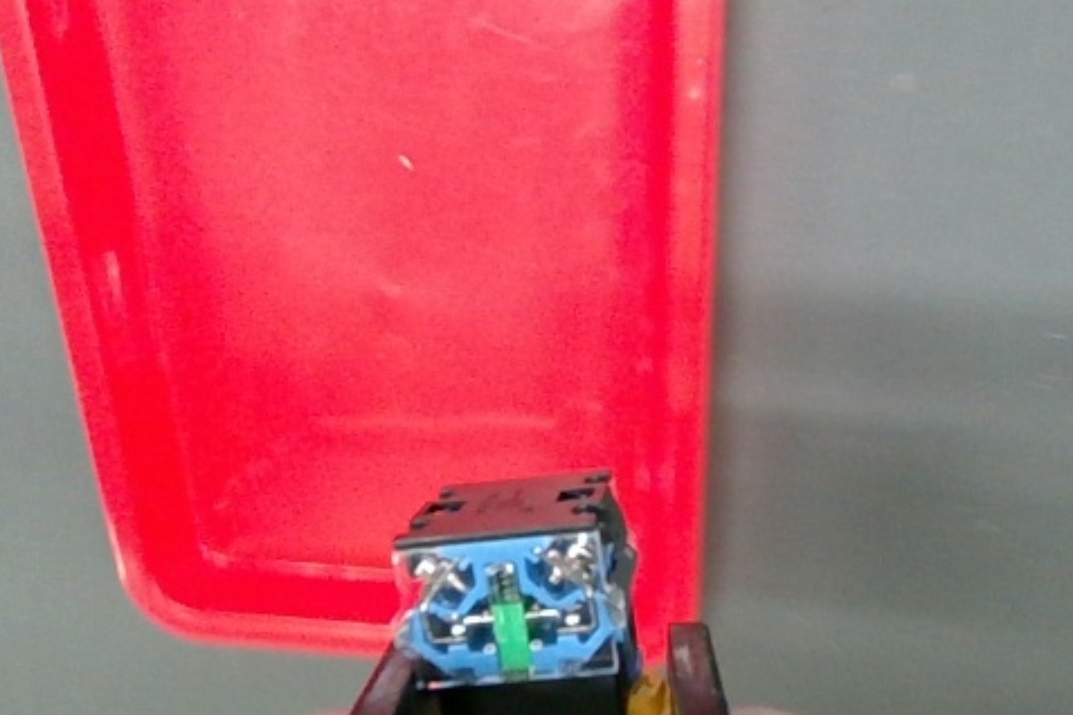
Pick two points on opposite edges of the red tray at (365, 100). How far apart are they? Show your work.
Physical span ≈ 26.7 cm
Edges: (43, 241), (711, 241)
Apparent span = 711 − 43 = 668 px
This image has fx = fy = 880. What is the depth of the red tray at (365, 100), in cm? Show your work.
Depth = focal length × physical span / apparent span = 880 × 26.7 / 668 = 35.2 cm
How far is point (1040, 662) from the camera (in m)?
0.391
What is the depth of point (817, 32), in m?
0.311
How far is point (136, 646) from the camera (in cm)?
44.8
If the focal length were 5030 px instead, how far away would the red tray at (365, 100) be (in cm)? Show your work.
Depth = focal length × physical span / apparent span = 5030 × 26.7 / 668 = 201.0 cm
